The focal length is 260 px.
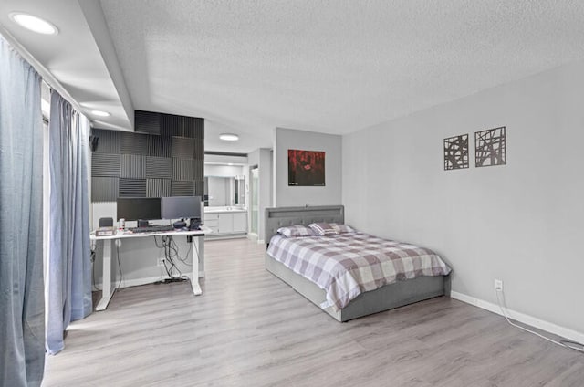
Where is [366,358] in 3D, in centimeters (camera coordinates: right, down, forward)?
(61, 135, 215)

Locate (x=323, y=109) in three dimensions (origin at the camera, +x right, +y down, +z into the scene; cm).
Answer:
(46, -122, 380)

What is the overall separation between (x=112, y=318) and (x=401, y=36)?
3.86m

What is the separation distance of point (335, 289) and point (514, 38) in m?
2.67

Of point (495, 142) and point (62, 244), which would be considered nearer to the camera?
point (62, 244)

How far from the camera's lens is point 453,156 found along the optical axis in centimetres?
340

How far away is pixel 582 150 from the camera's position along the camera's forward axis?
2373 millimetres

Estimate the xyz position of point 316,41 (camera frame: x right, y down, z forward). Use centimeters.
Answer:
(19, -122, 210)

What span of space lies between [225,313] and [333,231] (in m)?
2.31

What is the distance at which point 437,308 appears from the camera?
3.08 m

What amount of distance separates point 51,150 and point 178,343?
2.02 m

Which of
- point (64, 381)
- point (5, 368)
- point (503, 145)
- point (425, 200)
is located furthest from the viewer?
point (425, 200)

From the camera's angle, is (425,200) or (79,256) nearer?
(79,256)

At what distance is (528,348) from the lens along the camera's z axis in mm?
2293

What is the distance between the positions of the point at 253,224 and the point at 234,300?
438 cm

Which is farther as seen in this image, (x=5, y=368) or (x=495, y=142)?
(x=495, y=142)

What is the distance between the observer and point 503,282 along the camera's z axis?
9.57ft

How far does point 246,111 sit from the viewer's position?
12.8 feet

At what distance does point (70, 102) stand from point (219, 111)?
5.65 feet

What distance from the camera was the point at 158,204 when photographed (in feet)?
12.4

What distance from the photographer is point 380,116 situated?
4.16m

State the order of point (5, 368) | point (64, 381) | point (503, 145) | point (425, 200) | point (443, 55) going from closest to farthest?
point (5, 368)
point (64, 381)
point (443, 55)
point (503, 145)
point (425, 200)

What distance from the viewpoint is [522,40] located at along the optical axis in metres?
2.09
